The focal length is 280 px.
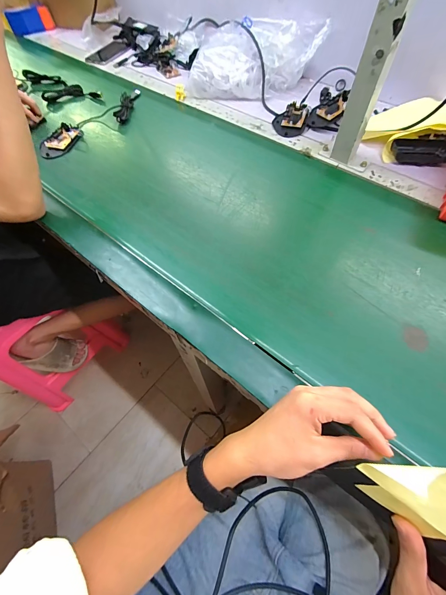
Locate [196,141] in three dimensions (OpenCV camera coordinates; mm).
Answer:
(-57, -340, 601)

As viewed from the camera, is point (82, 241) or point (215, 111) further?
point (215, 111)

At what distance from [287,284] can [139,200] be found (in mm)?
311

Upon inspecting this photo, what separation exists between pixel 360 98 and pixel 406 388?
1.468 feet

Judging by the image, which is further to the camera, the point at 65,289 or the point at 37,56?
the point at 37,56

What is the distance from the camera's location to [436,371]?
338mm

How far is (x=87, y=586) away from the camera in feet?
0.87

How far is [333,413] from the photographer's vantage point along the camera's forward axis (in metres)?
0.25

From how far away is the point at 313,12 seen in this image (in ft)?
2.10

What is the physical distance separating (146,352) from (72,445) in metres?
0.41

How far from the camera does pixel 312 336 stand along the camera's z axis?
365 mm

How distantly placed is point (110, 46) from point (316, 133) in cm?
77.8

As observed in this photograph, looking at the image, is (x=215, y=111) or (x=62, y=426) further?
(x=62, y=426)

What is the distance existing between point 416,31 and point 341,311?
2.128ft

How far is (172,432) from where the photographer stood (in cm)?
100.4

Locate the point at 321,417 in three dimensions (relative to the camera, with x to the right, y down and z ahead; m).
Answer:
(0.091, 0.111, 0.256)

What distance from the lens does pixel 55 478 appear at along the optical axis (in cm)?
94.9

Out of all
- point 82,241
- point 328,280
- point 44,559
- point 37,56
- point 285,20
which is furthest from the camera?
point 37,56

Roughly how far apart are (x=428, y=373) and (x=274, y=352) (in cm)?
18.7

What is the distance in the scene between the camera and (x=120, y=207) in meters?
0.50

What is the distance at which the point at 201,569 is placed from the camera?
35.9 cm

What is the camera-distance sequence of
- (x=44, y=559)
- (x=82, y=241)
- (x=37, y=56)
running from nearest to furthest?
(x=44, y=559) → (x=82, y=241) → (x=37, y=56)

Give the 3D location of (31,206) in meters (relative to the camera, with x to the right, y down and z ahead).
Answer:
(-0.318, -0.152, 0.459)
